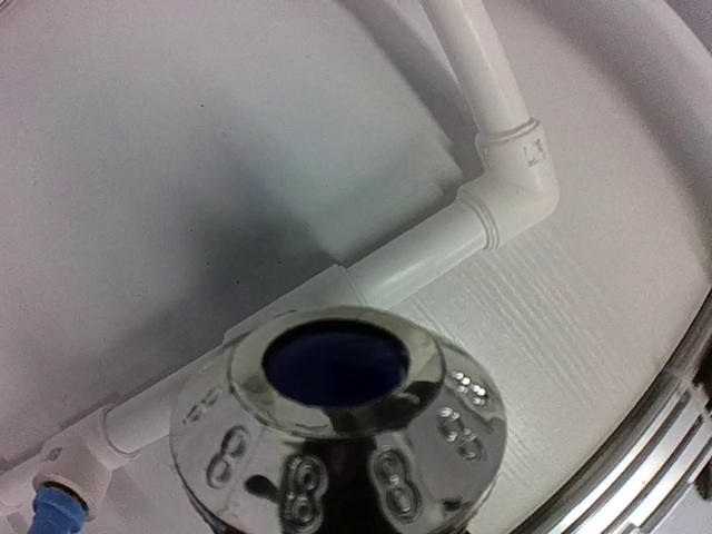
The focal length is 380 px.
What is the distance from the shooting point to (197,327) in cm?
18.5

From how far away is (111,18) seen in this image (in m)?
0.199

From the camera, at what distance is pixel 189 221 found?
0.619 feet

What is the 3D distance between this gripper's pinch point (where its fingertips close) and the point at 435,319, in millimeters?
102

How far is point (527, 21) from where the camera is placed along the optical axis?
19.1 cm

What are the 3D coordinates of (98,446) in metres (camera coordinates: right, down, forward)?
(-0.125, 0.093, 0.146)

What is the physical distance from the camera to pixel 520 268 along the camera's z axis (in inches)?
7.20

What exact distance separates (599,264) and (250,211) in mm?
194

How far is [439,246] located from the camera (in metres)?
0.161

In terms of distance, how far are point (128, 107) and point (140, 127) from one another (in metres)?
0.020

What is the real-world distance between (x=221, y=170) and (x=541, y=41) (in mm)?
210

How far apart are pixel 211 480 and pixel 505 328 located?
0.522 feet

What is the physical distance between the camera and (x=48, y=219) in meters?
0.192

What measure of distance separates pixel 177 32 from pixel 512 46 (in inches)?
8.27

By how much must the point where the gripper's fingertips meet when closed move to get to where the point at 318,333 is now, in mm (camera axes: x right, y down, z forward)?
(-8, -33, 2)

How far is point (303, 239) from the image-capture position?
186mm

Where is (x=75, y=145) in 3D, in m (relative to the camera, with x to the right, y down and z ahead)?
(-0.176, -0.074, 0.194)

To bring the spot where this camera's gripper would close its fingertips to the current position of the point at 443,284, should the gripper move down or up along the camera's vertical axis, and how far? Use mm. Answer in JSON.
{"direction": "up", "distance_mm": 40}

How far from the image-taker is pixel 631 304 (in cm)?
18.0

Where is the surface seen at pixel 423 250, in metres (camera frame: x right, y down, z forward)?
(0.033, -0.004, 0.162)

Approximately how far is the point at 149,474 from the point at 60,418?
0.242 ft

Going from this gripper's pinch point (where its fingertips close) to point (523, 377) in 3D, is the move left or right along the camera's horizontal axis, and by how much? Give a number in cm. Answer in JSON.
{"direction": "right", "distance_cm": 9.3}

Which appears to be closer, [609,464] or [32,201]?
[609,464]
